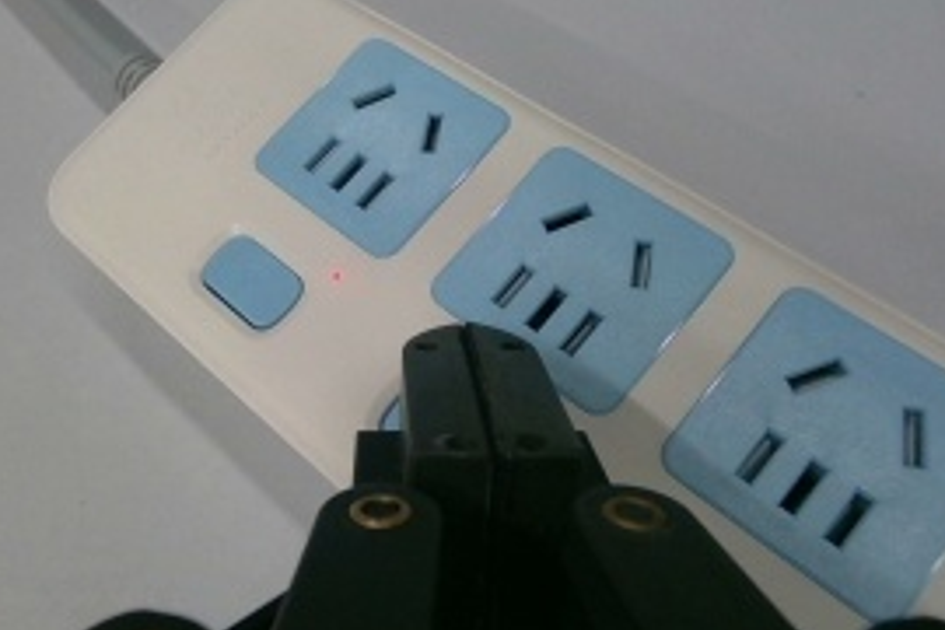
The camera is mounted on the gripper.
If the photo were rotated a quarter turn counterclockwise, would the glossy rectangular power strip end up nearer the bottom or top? Bottom
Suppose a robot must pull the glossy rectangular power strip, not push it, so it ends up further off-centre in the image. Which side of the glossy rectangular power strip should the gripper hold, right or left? Left
